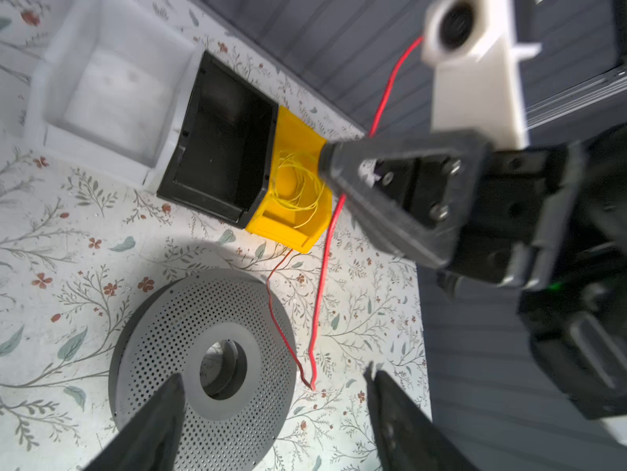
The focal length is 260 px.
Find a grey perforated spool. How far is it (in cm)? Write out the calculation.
Pixel: (212, 308)
Edge pixels: (118, 365), (295, 373)
Apparent size = sqrt((295 - 118)^2 + (373 - 365)^2) = 177 px
Physical size ≈ 19.6 cm
Distance from the camera = focal length * physical size / apparent size = 260 * 19.6 / 177 = 28.8 cm
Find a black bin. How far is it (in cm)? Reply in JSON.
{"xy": [215, 179], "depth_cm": 39.2}
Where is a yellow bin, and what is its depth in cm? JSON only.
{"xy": [273, 223], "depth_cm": 38.9}
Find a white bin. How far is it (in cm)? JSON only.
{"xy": [116, 71], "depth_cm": 33.7}
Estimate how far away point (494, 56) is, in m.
0.13
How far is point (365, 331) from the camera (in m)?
0.53
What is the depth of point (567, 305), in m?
0.16
